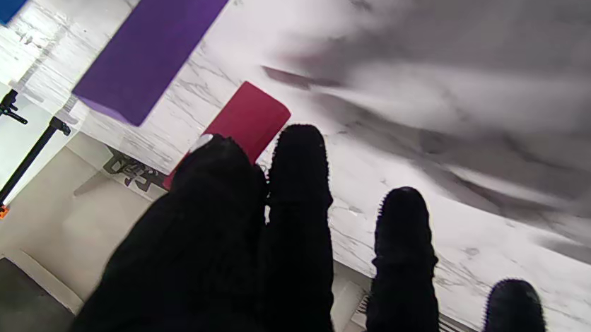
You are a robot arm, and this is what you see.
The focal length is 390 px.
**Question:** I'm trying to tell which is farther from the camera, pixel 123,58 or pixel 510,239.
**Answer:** I'd go with pixel 510,239.

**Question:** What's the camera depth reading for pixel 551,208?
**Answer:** 11 centimeters.

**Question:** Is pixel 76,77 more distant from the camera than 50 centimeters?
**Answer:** no

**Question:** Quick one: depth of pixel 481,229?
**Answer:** Around 16 centimeters.

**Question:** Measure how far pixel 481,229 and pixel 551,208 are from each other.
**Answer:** Roughly 5 centimeters in a straight line.

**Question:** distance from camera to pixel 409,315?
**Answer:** That's 13 centimeters.

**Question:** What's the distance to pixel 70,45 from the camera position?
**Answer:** Looks like 23 centimeters.

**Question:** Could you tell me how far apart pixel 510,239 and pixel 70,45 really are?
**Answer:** Just about 26 centimeters.

